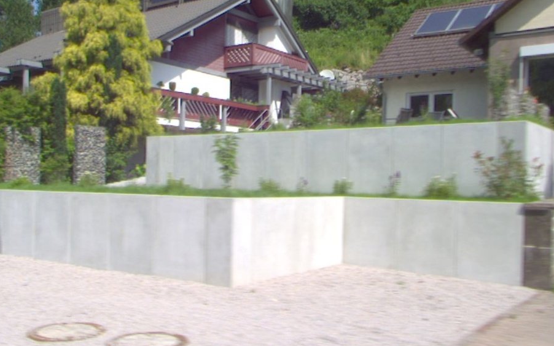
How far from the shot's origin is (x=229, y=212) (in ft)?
27.0

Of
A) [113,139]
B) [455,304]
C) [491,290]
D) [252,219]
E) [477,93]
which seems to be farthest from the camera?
[477,93]

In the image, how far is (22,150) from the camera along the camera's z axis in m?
15.3

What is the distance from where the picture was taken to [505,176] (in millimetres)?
9833

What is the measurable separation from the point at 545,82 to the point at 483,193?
10.4m

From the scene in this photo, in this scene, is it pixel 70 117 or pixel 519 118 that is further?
pixel 70 117

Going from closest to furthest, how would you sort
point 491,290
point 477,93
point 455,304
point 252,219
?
point 455,304 < point 252,219 < point 491,290 < point 477,93

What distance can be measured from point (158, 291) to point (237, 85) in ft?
68.8

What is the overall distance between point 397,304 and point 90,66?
14.1m

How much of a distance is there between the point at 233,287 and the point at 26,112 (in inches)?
392

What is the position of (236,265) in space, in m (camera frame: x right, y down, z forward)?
(-0.57, 1.22, 8.21)

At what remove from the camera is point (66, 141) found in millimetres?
16282

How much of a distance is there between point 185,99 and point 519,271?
15393 millimetres

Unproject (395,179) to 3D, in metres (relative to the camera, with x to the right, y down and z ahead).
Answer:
(2.32, 0.14, 12.20)

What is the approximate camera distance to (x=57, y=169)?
1304 centimetres

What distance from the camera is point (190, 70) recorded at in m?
25.3

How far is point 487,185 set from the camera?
1004 cm

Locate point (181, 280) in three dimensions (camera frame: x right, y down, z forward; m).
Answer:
(-1.40, 1.50, 8.62)

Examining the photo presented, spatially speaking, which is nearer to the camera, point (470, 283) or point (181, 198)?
point (181, 198)

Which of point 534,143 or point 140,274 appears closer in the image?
point 140,274

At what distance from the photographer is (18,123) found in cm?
1518

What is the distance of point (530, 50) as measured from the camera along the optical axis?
52.5ft

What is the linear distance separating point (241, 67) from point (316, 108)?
4383 mm
